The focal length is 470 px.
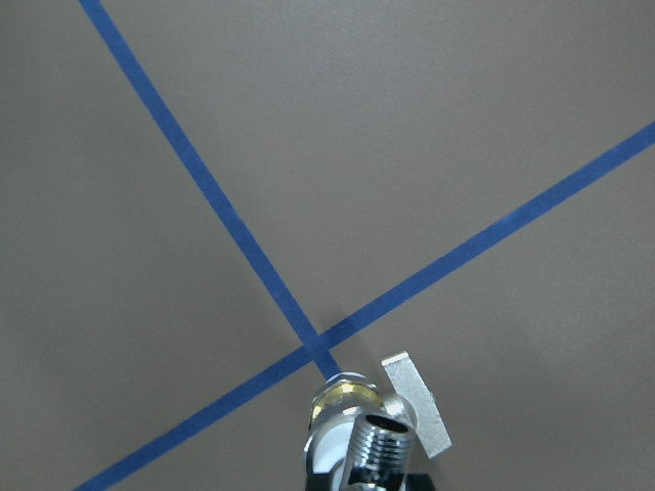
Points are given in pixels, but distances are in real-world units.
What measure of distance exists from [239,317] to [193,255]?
43mm

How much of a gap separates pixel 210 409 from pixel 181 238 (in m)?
0.10

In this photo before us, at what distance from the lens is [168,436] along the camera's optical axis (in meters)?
0.27

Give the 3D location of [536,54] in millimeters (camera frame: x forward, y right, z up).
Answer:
(253, 112, 102)

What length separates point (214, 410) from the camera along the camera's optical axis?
0.864 feet

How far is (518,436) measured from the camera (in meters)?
0.26

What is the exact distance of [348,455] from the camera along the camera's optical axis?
15.3cm

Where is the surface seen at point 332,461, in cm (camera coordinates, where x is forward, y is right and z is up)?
(18.3, 0.2, -8.5)

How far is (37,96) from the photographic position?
0.27 m

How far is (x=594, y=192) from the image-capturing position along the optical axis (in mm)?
253

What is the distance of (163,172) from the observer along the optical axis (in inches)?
10.37

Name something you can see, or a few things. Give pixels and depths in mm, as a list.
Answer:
- blue tape crossing [318,343]: 260 mm

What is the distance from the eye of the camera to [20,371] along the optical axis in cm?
26.8

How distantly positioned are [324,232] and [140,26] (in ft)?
0.51

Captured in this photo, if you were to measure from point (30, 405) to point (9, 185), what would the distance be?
12.6 cm
